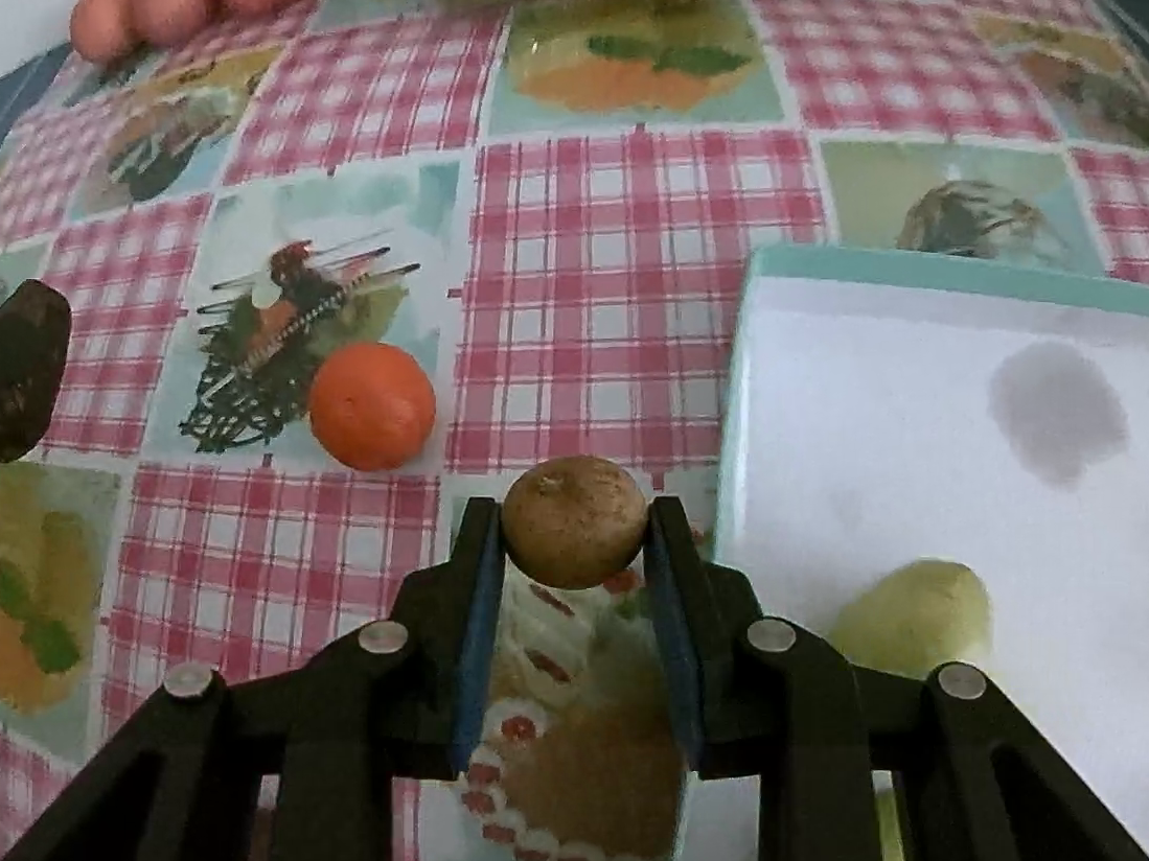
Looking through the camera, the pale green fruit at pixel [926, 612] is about 4.4 inches away.
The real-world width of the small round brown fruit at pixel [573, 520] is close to 1.0 inches.
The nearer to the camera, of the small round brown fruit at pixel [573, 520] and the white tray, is the small round brown fruit.
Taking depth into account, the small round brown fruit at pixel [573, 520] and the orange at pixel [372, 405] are 3.2 inches apart.
